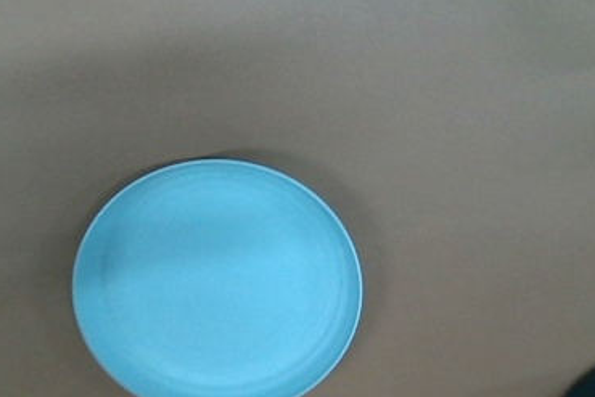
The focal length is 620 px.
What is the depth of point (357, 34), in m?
0.39
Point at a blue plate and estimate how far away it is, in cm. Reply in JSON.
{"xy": [217, 282], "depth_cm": 44.7}
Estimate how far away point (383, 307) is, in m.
0.46
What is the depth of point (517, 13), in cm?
38.5
